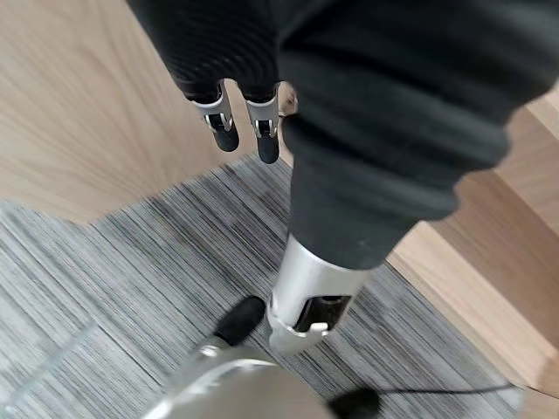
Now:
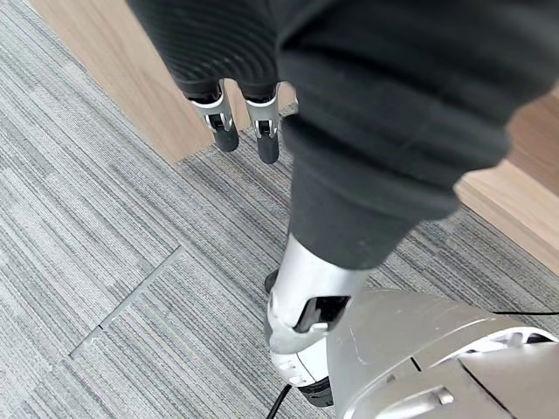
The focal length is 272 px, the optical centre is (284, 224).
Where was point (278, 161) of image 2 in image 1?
[218, 221]
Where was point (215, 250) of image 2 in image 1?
[135, 325]
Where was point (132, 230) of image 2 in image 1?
[33, 300]
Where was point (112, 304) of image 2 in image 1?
[6, 391]
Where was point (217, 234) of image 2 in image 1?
[140, 306]
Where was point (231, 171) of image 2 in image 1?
[163, 229]
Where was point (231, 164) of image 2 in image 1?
[162, 220]
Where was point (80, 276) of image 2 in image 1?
out of view
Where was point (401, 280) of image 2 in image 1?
[339, 359]
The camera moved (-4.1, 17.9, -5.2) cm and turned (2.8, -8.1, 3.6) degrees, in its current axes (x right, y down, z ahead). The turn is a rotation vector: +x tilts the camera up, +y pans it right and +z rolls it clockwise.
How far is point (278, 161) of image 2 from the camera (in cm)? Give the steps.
Same point in image 1: (218, 221)
Lens distortion: small
Without the rotation = (218, 221) rotated by (-2.8, 8.1, -3.6) degrees = (258, 237)
Disparity in y = 237 - 161 = 76 px
Pixels from centre = 237 - 224 = 13 px
Depth = (focal length * move down - pixels from centre * move ahead) / disparity = (272 * 17.9 - 13 * (-5.2)) / 76 = (4868.8 - (-67.6)) / 76 = 4936.4 / 76 = 65.0 cm
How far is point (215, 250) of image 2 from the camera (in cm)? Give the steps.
Same point in image 1: (135, 325)
Lens distortion: small
Without the rotation = (135, 325) rotated by (-2.8, 8.1, -3.6) degrees = (186, 341)
Disparity in y = 341 - 250 = 91 px
Pixels from centre = 341 - 224 = 117 px
Depth = (focal length * move down - pixels from centre * move ahead) / disparity = (272 * 17.9 - 117 * (-5.2)) / 91 = (4868.8 - (-608.4)) / 91 = 5477.2 / 91 = 60.2 cm
